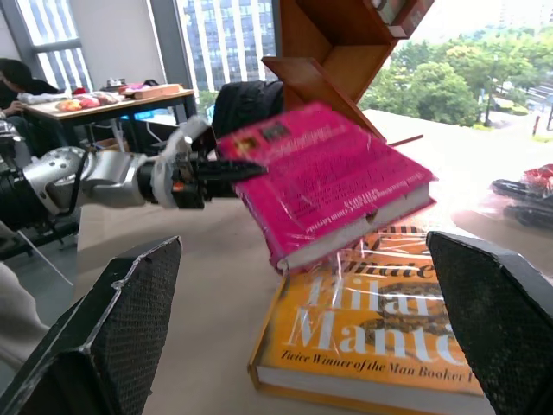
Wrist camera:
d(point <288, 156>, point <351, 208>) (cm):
9.4
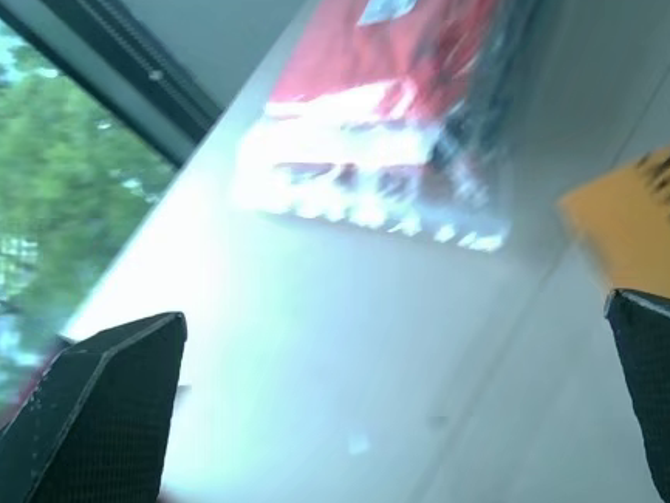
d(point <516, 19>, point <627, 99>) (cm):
8.7
